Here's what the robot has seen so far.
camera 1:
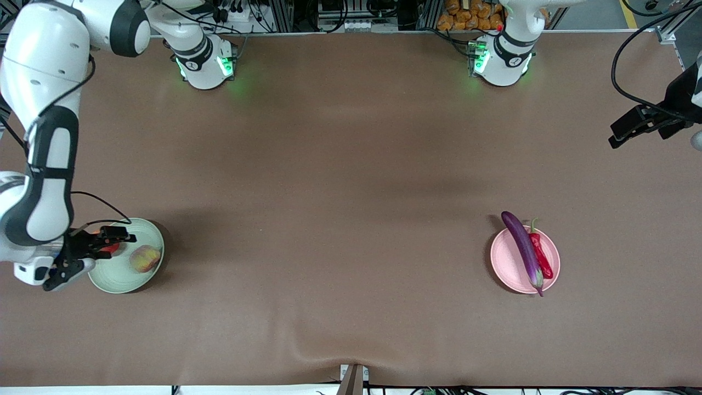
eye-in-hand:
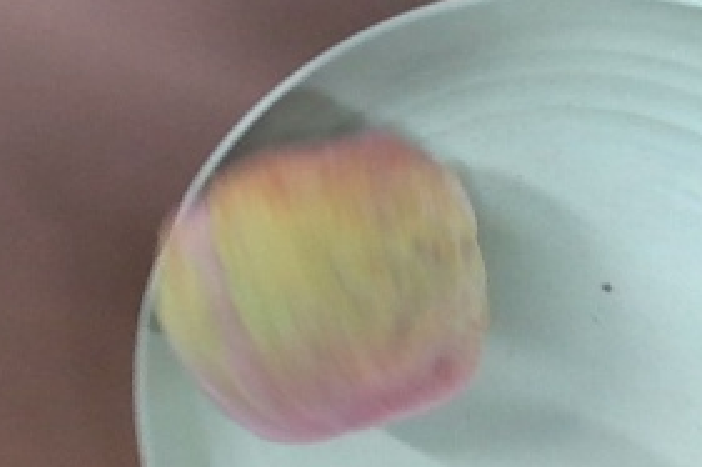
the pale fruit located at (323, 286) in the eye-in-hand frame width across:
8.0 cm
